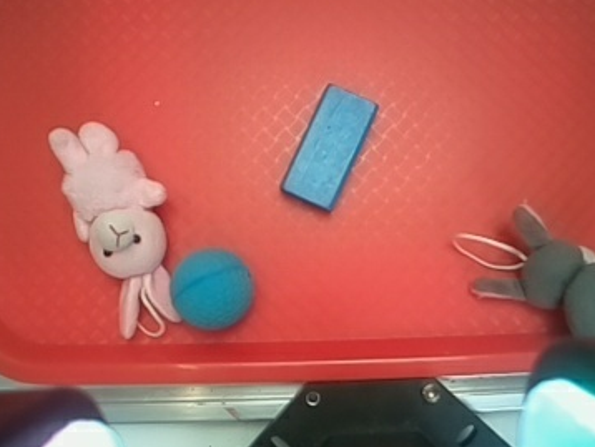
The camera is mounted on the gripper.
- If detections are sorted by top-left-origin y in ascending order, which comes first, the ball or the bunny?
A. the ball B. the bunny
- B
- If objects in the photo were listed from top to bottom, which of the bunny or the ball would come earlier?
A. the bunny B. the ball
- A
- In a left-right flipped copy of this picture, which side would the ball be on relative to the bunny, left or right?
A. right B. left
- B
- If the image were rotated by two quarter turns, would the bunny sit on the right or left?
A. left B. right
- B
